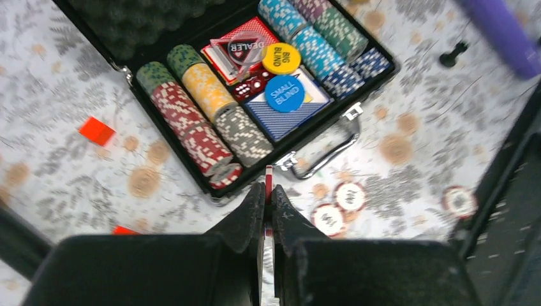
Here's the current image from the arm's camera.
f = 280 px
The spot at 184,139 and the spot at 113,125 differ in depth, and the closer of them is the spot at 184,139.
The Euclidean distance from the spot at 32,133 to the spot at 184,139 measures 8.6in.
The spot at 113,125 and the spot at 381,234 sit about 14.6in from each other.
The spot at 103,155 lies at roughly 13.8in from the camera.
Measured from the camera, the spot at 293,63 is 13.7in away.
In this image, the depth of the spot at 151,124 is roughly 14.3in.
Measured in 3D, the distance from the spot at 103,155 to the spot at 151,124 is 2.8in.
